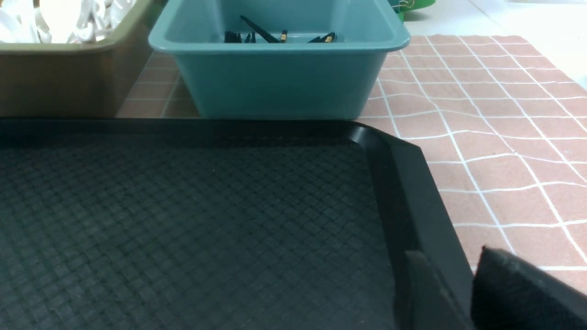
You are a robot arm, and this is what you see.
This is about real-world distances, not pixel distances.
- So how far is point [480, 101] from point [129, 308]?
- Approximately 40.5 cm.
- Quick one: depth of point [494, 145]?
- Approximately 40.3 cm.
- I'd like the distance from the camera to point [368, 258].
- Approximately 28.9 cm.
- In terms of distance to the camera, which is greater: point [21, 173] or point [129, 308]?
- Point [21, 173].
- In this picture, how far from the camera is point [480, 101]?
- Approximately 46.6 cm.
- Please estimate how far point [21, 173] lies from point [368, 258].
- Approximately 29.9 cm.
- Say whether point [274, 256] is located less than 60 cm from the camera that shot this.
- Yep.
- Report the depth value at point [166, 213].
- Approximately 31.7 cm.
